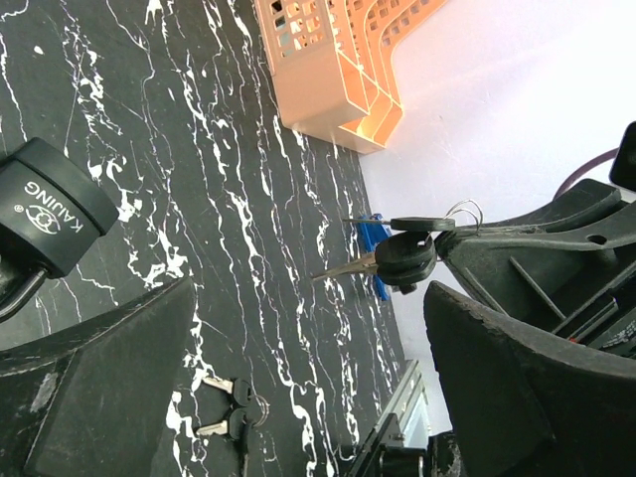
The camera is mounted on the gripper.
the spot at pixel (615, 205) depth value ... 21.9 centimeters
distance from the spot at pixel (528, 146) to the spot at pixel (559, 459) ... 69.2 centimeters
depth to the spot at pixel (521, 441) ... 8.0 centimeters
